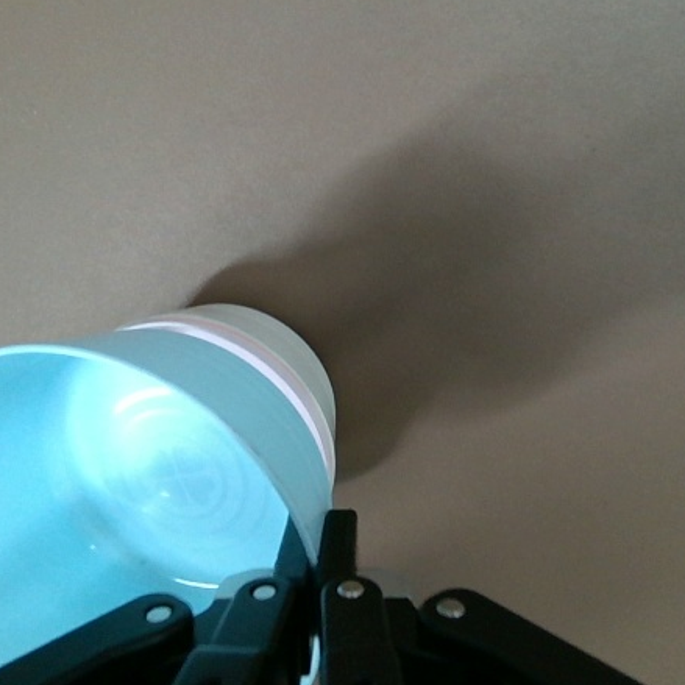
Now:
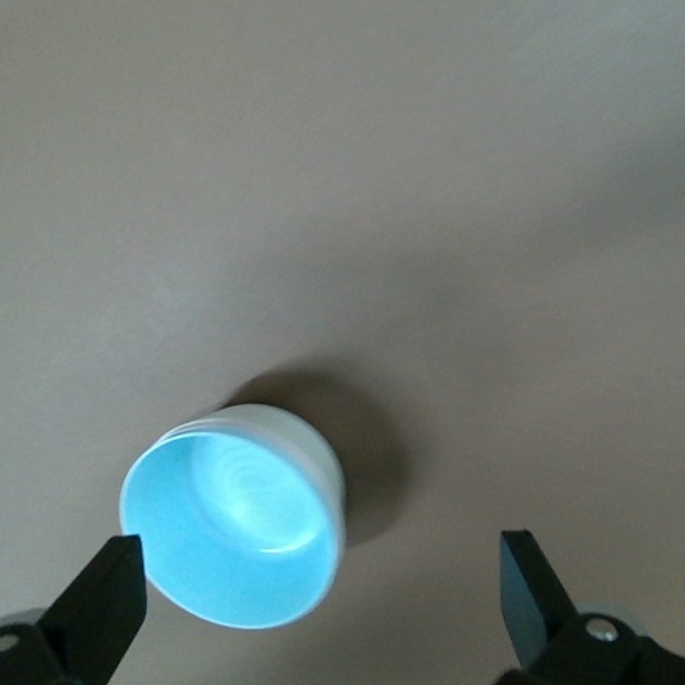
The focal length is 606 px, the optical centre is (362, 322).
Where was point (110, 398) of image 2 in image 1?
[42, 308]
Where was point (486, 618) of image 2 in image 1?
[513, 566]
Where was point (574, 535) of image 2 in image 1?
[627, 462]
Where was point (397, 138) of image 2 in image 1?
out of view
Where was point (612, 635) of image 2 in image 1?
on the gripper
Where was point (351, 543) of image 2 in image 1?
[347, 479]
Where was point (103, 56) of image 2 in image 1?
out of view
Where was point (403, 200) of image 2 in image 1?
[406, 14]
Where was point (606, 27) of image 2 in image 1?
out of view
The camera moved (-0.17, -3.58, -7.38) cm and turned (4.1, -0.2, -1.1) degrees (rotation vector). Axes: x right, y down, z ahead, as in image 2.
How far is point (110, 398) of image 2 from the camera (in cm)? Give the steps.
Same point in image 1: (42, 308)
Lens distortion: small
With the camera's turn undone = (42, 308) rotated by (-4.1, 0.2, 1.1) degrees = (44, 345)
Shift in x = 44 - 110 = -66 px
Pixels from centre = 44 - 362 = -318 px
Depth = (focal length × move right - pixels from centre × move ahead) / shift = (606 × (-0.17) - (-318) × (-7.38)) / (-66) = (-103.02 - 2346.84) / (-66) = -2449.86 / (-66) = 37.1 cm
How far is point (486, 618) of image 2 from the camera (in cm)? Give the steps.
Same point in image 1: (513, 566)
Lens distortion: small
With the camera's turn undone = (513, 566) rotated by (-4.1, 0.2, 1.1) degrees = (515, 621)
Shift in x = 515 - 486 = 29 px
Pixels from centre = 515 - 362 = 153 px
Depth = (focal length × move right - pixels from centre × move ahead) / shift = (606 × (-0.17) - 153 × (-7.38)) / 29 = (-103.02 - (-1129.14)) / 29 = 1026.12 / 29 = 35.4 cm
